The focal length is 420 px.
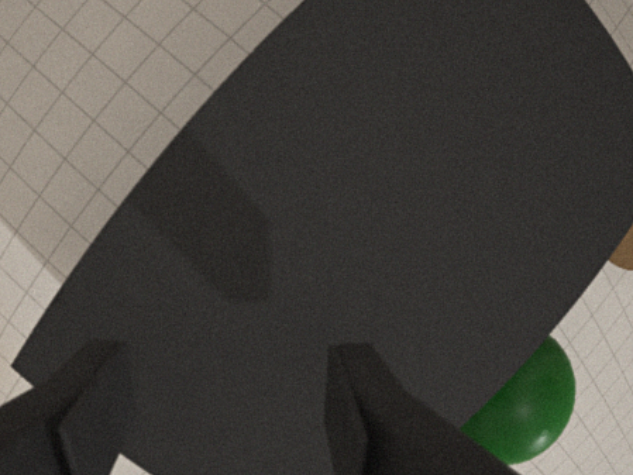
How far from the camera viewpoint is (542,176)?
11.7 centimetres

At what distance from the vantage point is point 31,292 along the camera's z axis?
165 mm

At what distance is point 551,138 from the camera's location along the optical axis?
11.6cm

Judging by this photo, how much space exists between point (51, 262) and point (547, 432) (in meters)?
0.222

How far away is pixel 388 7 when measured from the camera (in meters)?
0.103

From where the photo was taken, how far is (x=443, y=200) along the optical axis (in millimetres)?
114

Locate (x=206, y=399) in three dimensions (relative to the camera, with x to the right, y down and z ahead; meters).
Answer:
(-0.032, 0.048, 0.116)

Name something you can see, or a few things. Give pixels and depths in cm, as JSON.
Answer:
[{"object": "ball", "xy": [527, 408], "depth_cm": 13.8}, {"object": "box", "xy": [364, 217], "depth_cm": 11.2}]

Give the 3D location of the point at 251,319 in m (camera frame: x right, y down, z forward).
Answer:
(-0.018, 0.022, 0.113)

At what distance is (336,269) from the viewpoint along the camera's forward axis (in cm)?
11.4

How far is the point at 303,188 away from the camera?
0.356ft

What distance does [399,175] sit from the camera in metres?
0.111

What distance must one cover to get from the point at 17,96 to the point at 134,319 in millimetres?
126
